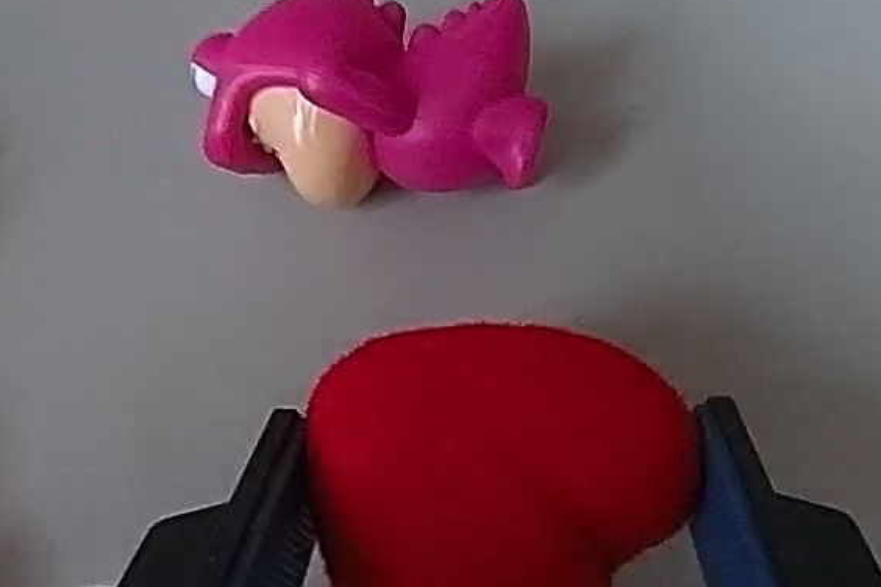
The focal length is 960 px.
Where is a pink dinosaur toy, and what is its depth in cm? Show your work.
Pixel: (319, 94)
Endpoints: (210, 101), (529, 69)
Size in pixels = sqrt((529 - 210)^2 + (101 - 69)^2) = 321 px
True size: about 5.9 cm
Distance from the camera = focal length * true size / size in pixels = 960 * 5.9 / 321 = 17.6 cm
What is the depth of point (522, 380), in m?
0.110
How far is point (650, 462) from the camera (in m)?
0.105
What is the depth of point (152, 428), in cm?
15.5
